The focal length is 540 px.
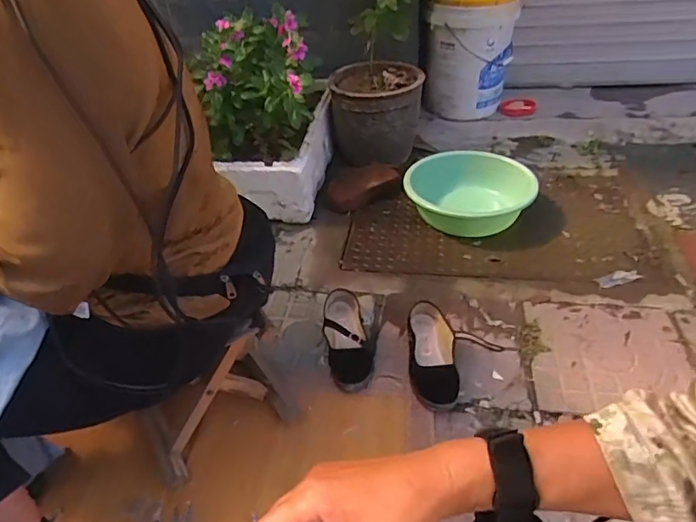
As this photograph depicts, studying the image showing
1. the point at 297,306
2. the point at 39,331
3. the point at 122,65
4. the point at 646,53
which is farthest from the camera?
the point at 646,53

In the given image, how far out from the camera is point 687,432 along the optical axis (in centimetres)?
32.9

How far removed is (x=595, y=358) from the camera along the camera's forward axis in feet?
3.520

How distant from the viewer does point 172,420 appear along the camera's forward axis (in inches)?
39.15

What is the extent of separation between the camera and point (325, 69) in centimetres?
196.8

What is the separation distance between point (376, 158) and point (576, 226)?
63.9cm

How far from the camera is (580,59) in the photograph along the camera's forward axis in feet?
6.692

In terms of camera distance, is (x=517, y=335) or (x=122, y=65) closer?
(x=122, y=65)

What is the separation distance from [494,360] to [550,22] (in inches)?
57.84

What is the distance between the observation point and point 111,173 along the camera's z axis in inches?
19.59

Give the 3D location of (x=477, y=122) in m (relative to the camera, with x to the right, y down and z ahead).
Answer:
(0.448, -0.481, 1.900)

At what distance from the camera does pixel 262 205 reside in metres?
1.500

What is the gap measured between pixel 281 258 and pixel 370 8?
77.7 cm

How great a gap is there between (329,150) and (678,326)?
104.8 centimetres

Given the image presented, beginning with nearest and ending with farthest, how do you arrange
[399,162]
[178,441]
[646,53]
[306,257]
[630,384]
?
[178,441], [630,384], [306,257], [399,162], [646,53]

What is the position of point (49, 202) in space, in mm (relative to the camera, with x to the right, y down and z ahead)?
(-272, -53, 482)

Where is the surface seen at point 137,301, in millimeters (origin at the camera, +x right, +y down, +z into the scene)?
(-268, 51, 677)

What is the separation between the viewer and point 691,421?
33.5 cm

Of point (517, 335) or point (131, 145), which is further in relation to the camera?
point (517, 335)

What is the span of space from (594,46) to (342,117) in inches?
42.01

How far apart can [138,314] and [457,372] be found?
597mm

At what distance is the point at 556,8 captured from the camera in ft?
6.513

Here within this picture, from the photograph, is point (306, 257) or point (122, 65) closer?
point (122, 65)
